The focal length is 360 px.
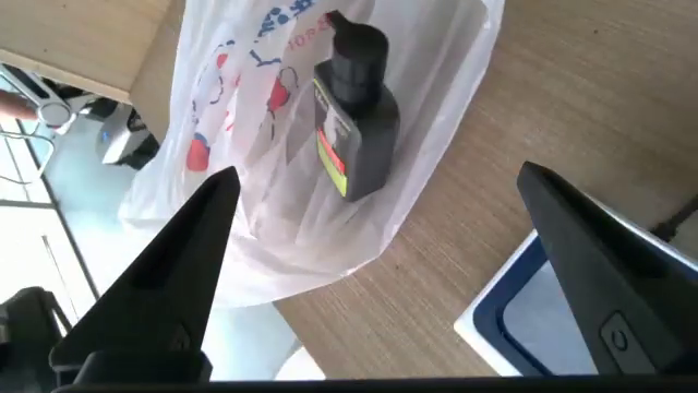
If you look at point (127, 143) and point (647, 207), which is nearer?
point (647, 207)

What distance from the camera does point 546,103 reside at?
245mm

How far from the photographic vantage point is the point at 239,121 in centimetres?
29.2

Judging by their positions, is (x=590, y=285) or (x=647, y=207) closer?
(x=590, y=285)

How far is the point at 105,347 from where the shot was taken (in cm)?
6.4

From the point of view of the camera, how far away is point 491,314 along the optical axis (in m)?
0.19

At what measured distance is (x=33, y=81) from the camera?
55.00 inches

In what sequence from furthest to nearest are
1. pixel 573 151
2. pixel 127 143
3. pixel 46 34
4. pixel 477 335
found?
pixel 127 143, pixel 46 34, pixel 573 151, pixel 477 335

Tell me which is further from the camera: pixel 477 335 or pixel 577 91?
pixel 577 91

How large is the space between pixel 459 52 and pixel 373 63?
104 mm

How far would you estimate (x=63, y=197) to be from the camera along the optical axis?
2.33m

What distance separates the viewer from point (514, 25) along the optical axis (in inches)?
10.36

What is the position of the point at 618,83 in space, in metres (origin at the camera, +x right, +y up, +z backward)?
(0.170, 0.071, -0.224)

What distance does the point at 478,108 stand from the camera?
0.27 m

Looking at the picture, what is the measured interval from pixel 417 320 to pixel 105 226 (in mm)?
2205

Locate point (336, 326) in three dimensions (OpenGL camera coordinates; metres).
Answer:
(-0.011, -0.113, -0.306)

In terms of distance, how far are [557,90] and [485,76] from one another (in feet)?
0.17

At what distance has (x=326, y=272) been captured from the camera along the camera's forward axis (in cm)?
26.7

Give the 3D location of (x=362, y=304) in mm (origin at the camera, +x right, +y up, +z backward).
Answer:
(11, -90, -296)

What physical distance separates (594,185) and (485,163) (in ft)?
0.22

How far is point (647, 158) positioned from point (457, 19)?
6.15 inches

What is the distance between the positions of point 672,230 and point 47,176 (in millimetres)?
3311

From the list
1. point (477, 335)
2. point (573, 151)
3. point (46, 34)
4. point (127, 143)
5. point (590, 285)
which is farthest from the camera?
point (127, 143)
